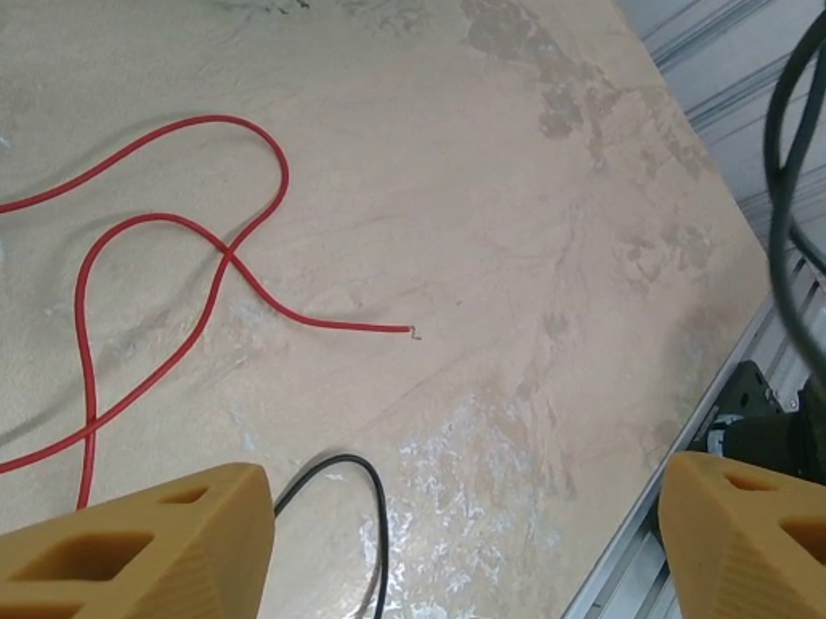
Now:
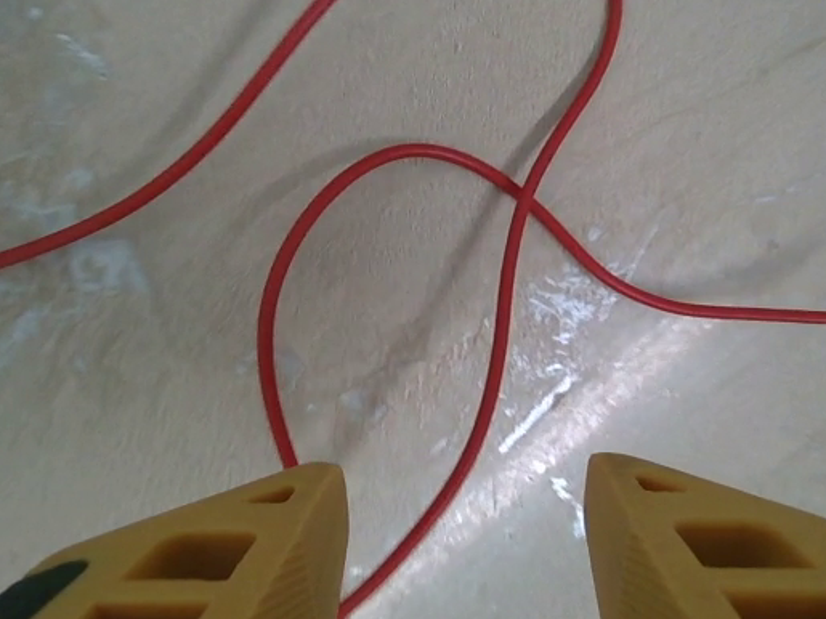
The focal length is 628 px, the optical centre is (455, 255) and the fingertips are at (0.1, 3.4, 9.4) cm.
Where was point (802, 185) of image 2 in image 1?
[376, 280]
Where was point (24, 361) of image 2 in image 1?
out of view
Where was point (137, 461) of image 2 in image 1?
out of view
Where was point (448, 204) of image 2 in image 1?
[188, 251]
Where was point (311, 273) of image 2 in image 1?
[104, 269]
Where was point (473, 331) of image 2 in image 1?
[194, 317]
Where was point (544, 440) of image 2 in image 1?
[228, 387]
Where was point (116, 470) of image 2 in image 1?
out of view
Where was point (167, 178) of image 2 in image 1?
[29, 201]
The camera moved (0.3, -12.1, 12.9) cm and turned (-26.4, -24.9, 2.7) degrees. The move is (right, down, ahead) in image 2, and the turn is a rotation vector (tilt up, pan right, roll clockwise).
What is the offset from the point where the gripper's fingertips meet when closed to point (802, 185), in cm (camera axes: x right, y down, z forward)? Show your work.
Match in image 1: (376, 280)
Lens distortion: small
With the camera's turn undone = (376, 280) rotated by (26.4, 24.9, -2.7) degrees = (661, -40)
Parallax in y = -40 - 185 = -225 px
Pixels from centre = -40 - 255 = -295 px
Depth = (focal length * move down - pixels from centre * move ahead) / parallax = (628 * (-12.1) - (-295) * 12.9) / (-225) = (-7598.8 - (-3805.5)) / (-225) = -3793.3 / (-225) = 16.9 cm
Right of the camera = (x - centre x) * depth / focal length = (802 - 455) * 16.9 / 628 = 9.3 cm
Down from the camera = (y - centre y) * depth / focal length = (185 - 255) * 16.9 / 628 = -1.9 cm
From the fingertips = (right, down, depth) - fingertips = (9.3, -1.9, 16.9) - (0.1, 3.4, 9.4) = (9.2, -5.3, 7.5) cm
Would closing now pinch that exact spot? no
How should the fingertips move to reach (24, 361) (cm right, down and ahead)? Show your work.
Match in image 1: out of view, so can't triangulate
Depth ≈ 13.2 cm
Right of the camera ≈ -9.2 cm
Down from the camera ≈ 2.3 cm
From the fingertips = (right, down, depth) - fingertips = (-9.2, 2.3, 13.2) - (0.1, 3.4, 9.4) = (-9.3, -1.1, 3.8) cm
Would closing now pinch that exact spot? no
